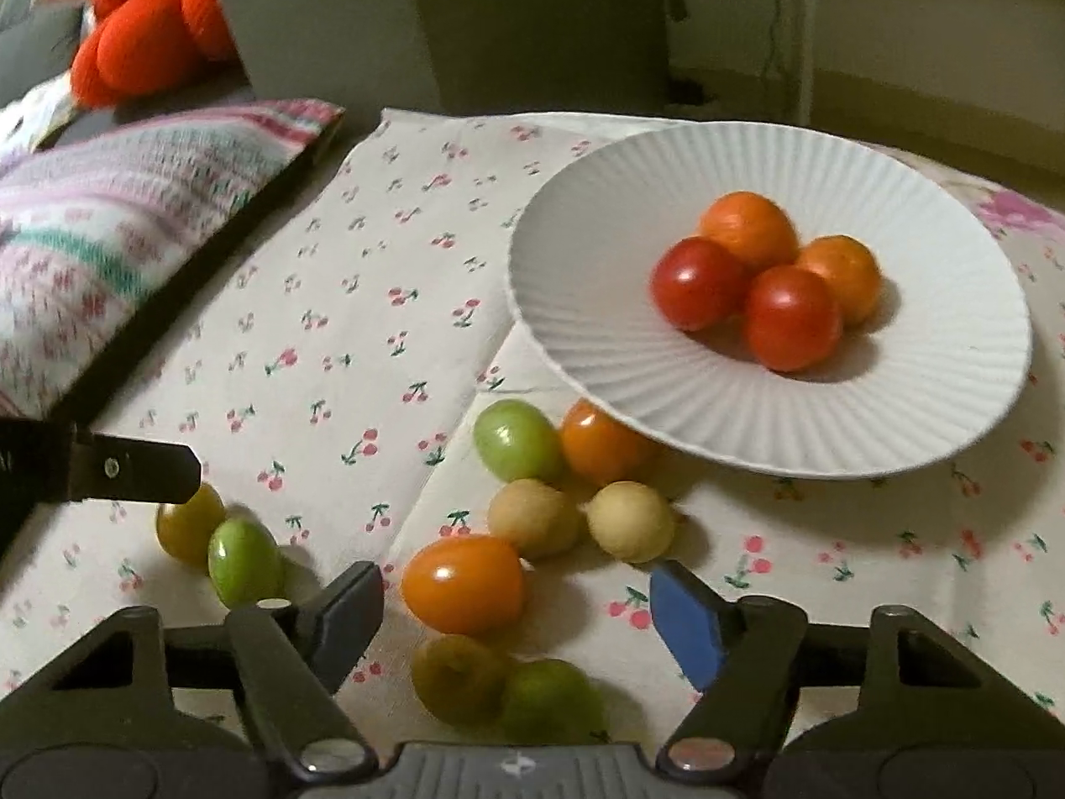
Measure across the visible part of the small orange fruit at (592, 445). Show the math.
True size ≈ 3.3 cm
Edges: (559, 425), (643, 476)
Size in pixels = sqrt((643 - 559)^2 + (476 - 425)^2) = 98 px
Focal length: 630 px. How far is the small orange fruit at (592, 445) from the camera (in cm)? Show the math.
Depth = focal length * true size / size in pixels = 630 * 3.3 / 98 = 21.2 cm
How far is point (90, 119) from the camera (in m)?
0.593
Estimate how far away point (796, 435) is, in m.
0.182
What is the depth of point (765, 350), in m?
0.212
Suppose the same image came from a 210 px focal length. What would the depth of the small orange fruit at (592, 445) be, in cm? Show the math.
Depth = focal length * true size / size in pixels = 210 * 3.3 / 98 = 7.1 cm
